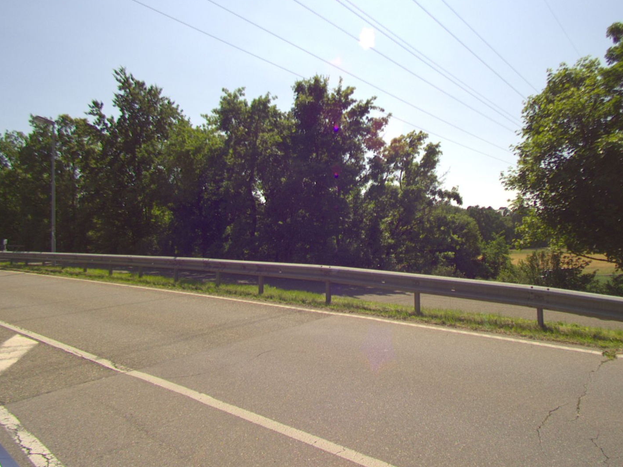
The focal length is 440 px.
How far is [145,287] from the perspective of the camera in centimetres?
1267

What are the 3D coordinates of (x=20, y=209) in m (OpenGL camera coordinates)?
(-20.59, 1.69, -32.10)

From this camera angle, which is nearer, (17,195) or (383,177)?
(383,177)

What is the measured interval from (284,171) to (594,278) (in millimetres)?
11310

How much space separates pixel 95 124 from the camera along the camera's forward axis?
27.0 metres

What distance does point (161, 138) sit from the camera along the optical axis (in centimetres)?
2779

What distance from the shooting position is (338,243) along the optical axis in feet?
56.7

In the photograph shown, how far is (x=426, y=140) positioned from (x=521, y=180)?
637 cm

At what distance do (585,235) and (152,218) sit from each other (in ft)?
77.5

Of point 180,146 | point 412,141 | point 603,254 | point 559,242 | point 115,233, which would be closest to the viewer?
point 603,254

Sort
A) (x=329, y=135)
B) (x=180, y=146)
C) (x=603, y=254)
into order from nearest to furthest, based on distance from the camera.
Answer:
(x=603, y=254) < (x=329, y=135) < (x=180, y=146)

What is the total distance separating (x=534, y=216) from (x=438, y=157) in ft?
16.0

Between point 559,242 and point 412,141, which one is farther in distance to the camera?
point 412,141

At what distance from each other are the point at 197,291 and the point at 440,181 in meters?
8.97

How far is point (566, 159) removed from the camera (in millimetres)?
11077

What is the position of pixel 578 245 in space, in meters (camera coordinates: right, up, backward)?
(7.89, -0.33, -12.64)

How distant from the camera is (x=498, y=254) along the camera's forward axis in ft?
170

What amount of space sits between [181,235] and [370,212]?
11899mm

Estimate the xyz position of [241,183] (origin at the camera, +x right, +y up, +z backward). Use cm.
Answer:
(-288, 200, -1838)

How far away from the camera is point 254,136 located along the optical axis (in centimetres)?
1806

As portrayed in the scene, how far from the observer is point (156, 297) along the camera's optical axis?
35.6 feet

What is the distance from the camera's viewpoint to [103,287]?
534 inches

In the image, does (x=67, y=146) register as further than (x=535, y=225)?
Yes
